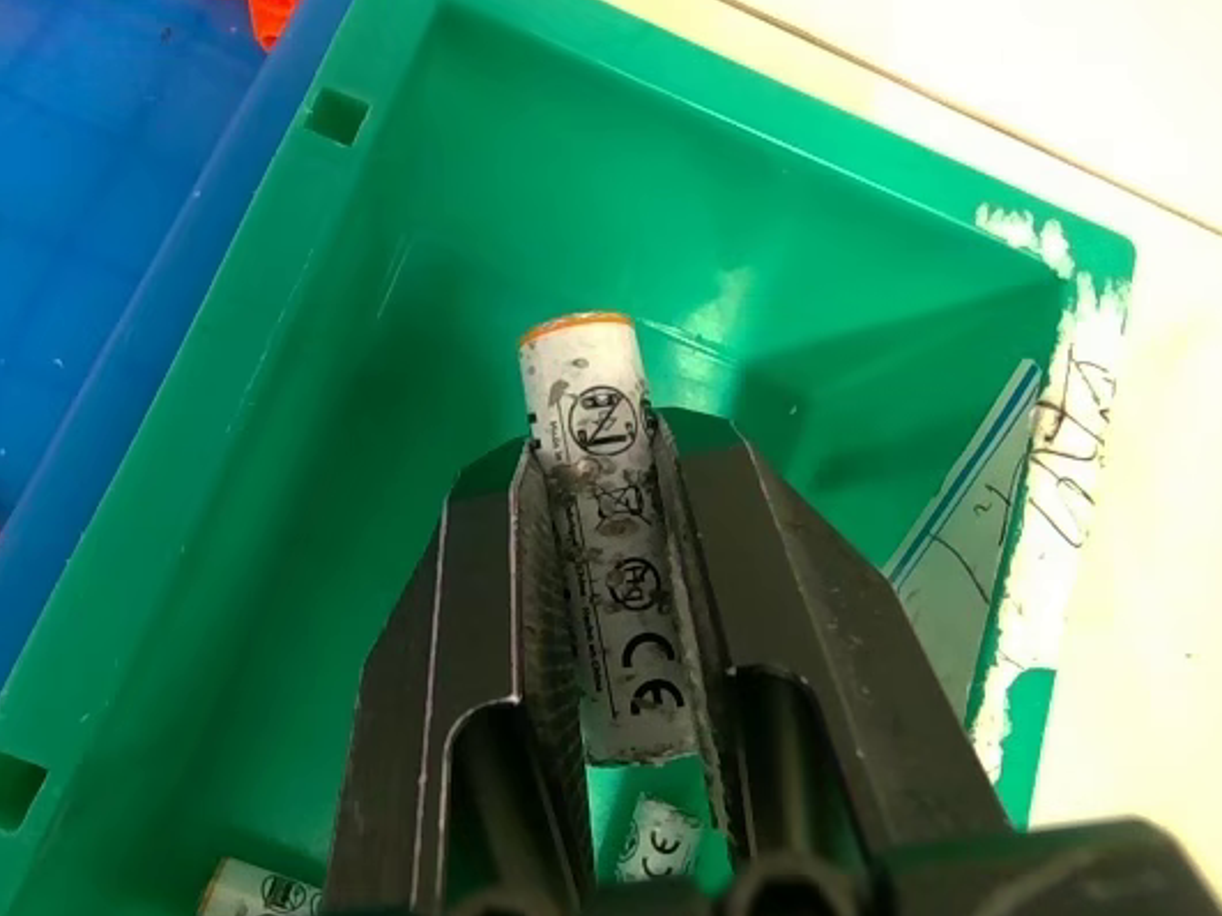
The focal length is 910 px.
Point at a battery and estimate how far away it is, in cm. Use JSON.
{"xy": [583, 373], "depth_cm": 10.0}
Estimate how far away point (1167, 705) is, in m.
0.222
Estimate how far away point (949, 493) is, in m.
0.138
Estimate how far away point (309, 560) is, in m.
0.168
